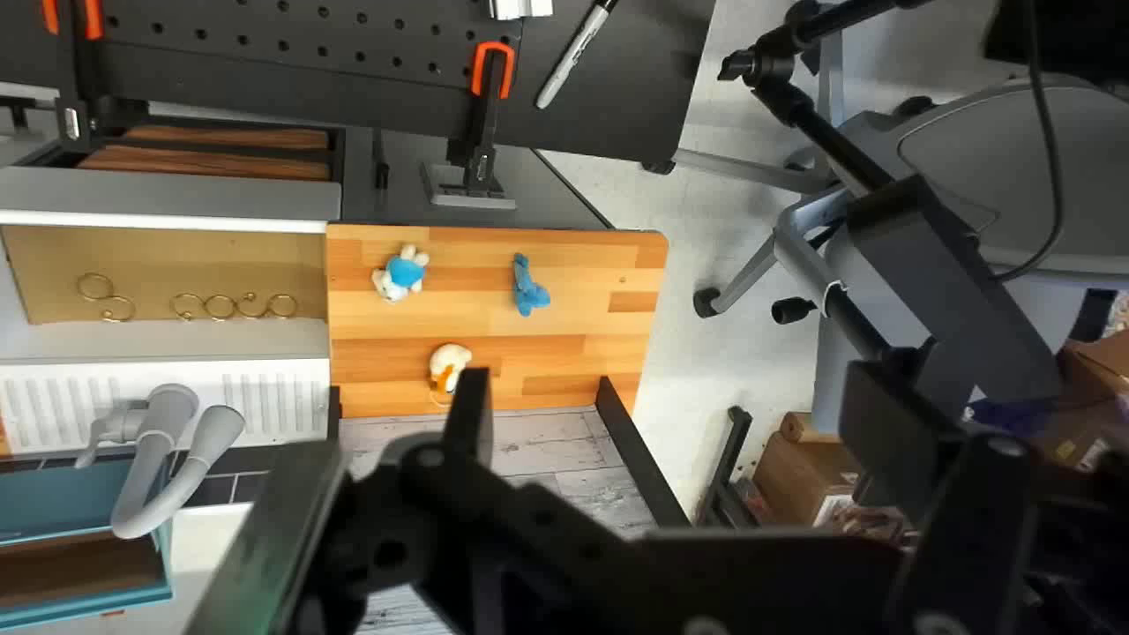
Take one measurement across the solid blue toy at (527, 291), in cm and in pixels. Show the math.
True size ≈ 5.7 cm
Opposite edges: (513, 265), (536, 307)
Apparent size = √((536 − 513)² + (307 − 265)²) = 48 px
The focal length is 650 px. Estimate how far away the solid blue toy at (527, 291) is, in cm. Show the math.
Distance from the camera = focal length × true size / apparent size = 650 × 5.7 / 48 = 77.2 cm
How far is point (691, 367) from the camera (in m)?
1.601
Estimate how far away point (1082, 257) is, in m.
0.694
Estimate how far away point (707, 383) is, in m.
1.638
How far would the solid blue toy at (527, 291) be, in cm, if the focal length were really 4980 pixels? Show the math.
Distance from the camera = focal length × true size / apparent size = 4980 × 5.7 / 48 = 591.4 cm
